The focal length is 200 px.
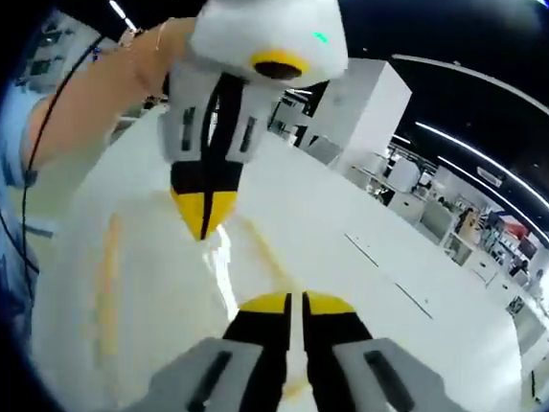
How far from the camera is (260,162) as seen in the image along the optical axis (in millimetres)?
754

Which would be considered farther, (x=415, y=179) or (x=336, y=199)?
(x=415, y=179)

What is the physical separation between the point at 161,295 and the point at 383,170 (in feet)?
9.59

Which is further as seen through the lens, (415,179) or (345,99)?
(345,99)

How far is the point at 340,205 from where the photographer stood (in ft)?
2.17

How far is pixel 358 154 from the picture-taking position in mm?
2870

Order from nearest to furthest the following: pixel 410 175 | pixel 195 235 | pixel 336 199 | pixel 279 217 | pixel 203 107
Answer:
pixel 203 107
pixel 195 235
pixel 279 217
pixel 336 199
pixel 410 175

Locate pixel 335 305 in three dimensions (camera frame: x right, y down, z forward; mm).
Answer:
(29, 49, 88)

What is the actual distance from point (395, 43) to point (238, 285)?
10.857 feet

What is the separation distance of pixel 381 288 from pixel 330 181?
2.254ft

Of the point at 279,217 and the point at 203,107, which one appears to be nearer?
the point at 203,107

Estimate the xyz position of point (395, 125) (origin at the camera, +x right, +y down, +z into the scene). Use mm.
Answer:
(2106, -1456, 2904)

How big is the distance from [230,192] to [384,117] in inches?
135.76

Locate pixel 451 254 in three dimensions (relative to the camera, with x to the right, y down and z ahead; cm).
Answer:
(201.0, 57.8, 160.0)

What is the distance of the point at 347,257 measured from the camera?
371mm

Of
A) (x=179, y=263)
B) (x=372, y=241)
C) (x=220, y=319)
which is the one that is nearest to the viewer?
(x=220, y=319)

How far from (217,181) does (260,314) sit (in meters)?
0.09

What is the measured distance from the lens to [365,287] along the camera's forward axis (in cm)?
29.9

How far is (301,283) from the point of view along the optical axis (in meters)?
0.27

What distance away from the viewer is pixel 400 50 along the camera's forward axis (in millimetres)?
1823

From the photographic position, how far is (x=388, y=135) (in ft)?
9.71

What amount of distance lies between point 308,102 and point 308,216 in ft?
12.28

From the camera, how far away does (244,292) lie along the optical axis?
0.22 meters
